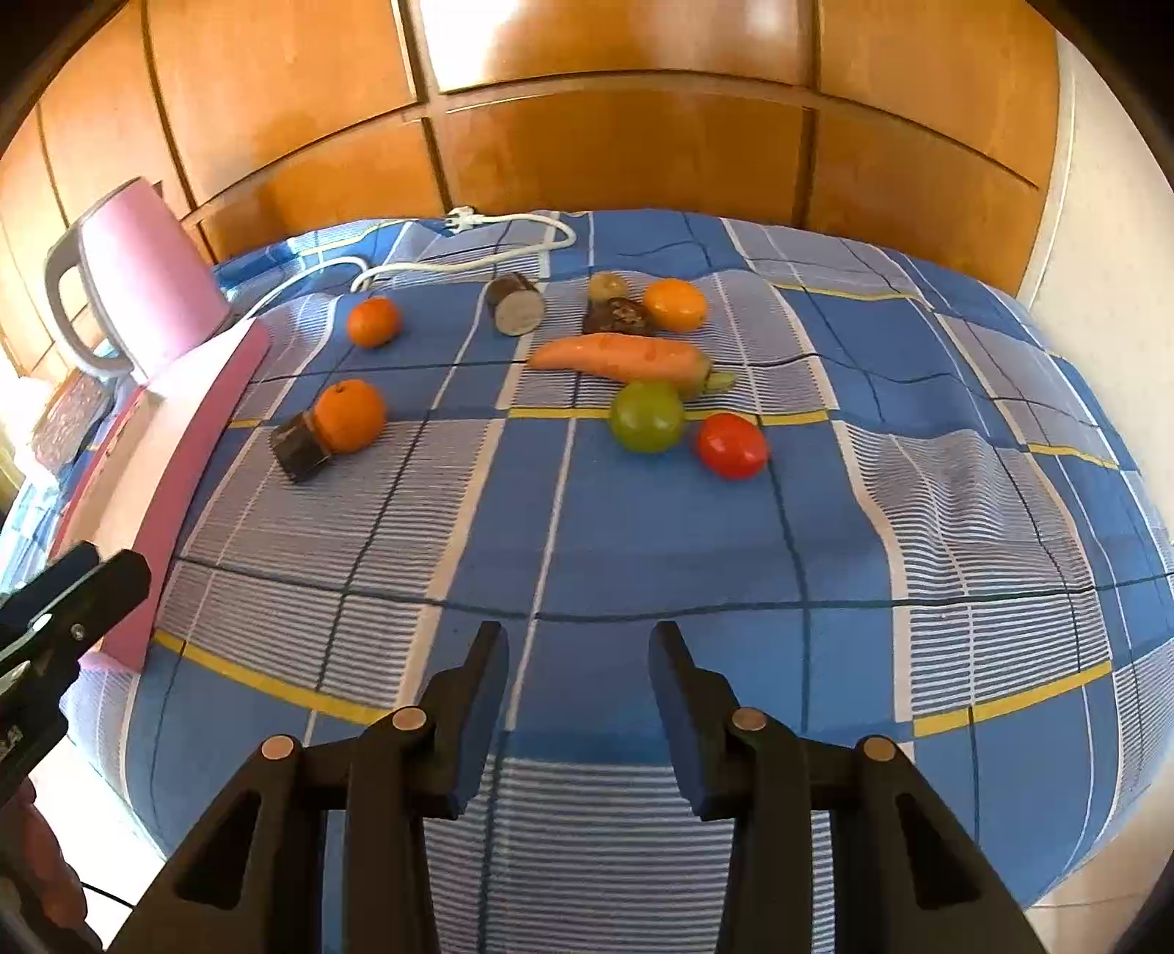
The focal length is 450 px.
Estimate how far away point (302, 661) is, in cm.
14.4
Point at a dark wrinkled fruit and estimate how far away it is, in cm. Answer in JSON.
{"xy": [625, 316], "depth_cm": 23.3}
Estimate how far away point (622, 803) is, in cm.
10.7
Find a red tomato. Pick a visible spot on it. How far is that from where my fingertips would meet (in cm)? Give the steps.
Where the fingertips would meet: pixel (581, 634), depth ≈ 12.9 cm
Red tomato: pixel (731, 445), depth ≈ 17.4 cm
Forward = object depth − fingertip depth = 17.4 − 12.9 = 4.5 cm
Right of the fingertips ≈ 6.1 cm
Down from the fingertips ≈ -6.3 cm
Total distance = √(forward² + right² + down²) = √(4.5² + 6.1² + (-6.3)²) = 9.9 cm
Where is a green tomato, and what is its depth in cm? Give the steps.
Position in the image: (646, 419)
Opposite edges: (609, 417), (684, 417)
Apparent size = 684 − 609 = 75 px
Actual size ≈ 3.2 cm
Distance = focal length × actual size / apparent size = 450 × 3.2 / 75 = 19.2 cm
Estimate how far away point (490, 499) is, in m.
0.187
